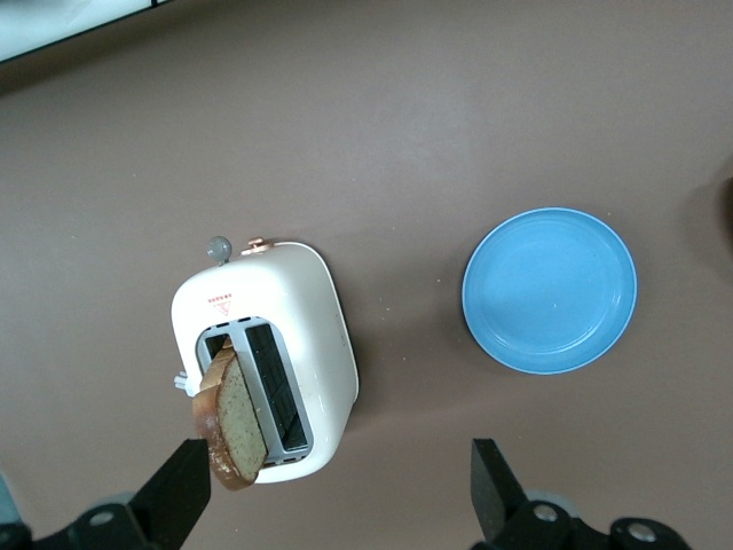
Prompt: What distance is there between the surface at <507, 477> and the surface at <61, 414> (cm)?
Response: 72.3

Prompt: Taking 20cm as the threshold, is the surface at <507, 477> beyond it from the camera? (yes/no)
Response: no

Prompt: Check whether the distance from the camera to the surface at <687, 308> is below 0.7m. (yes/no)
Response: yes

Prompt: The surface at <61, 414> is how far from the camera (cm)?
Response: 63.8

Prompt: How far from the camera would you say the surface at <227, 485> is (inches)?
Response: 14.5

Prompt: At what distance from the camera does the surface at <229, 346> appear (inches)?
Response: 17.1

